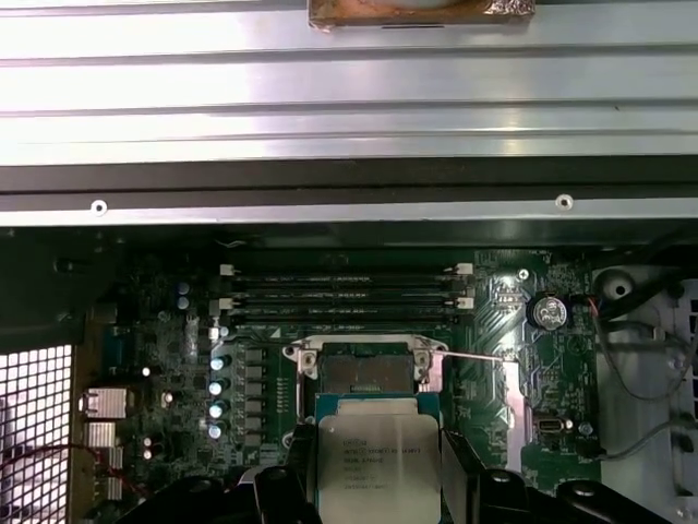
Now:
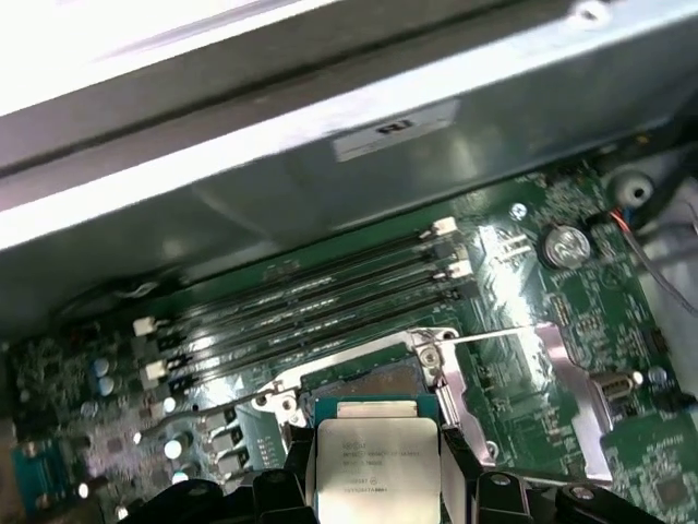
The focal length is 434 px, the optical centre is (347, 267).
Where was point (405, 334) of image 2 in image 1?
[409, 337]
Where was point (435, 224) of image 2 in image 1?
[458, 265]
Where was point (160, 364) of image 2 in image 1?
[229, 300]
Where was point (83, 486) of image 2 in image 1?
[146, 369]
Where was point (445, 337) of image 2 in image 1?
[438, 349]
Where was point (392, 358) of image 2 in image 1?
[394, 351]
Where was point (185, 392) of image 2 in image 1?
[237, 327]
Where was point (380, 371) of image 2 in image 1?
[382, 358]
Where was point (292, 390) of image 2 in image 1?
[315, 350]
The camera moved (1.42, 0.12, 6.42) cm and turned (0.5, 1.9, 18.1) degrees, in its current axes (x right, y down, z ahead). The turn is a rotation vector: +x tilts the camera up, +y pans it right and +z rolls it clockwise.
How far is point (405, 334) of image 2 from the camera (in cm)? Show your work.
In image 1: (409, 337)
Lens distortion: small
Without the rotation = (409, 337) rotated by (-0.5, -1.9, -18.1) degrees = (414, 320)
Parallax in y = 320 - 334 = -14 px
Pixels from centre = 320 - 267 = 53 px
Depth = (focal length * move down - pixels from centre * move ahead) / parallax = (434 * 0.12 - 53 * 6.42) / (-14) = (52.08 - 340.26) / (-14) = -288.18 / (-14) = 20.6 cm
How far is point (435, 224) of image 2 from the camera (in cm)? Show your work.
In image 1: (458, 265)
Lens distortion: small
Without the rotation = (458, 265) rotated by (-0.5, -1.9, -18.1) degrees = (438, 237)
Parallax in y = 237 - 224 = 13 px
Pixels from centre = 237 - 267 = -30 px
Depth = (focal length * move down - pixels from centre * move ahead) / parallax = (434 * 0.12 - (-30) * 6.42) / 13 = (52.08 - (-192.6)) / 13 = 244.68 / 13 = 18.8 cm
